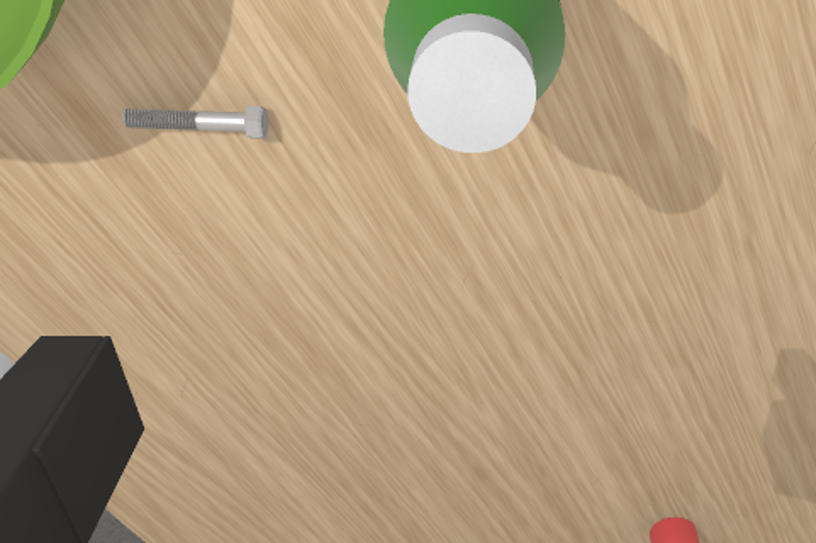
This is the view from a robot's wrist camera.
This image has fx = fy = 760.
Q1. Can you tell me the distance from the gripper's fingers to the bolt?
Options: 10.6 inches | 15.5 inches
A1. 10.6 inches

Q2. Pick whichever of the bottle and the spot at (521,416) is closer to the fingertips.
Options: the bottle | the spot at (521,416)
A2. the bottle

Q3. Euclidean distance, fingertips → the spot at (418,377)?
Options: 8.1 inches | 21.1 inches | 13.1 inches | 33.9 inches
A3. 13.1 inches

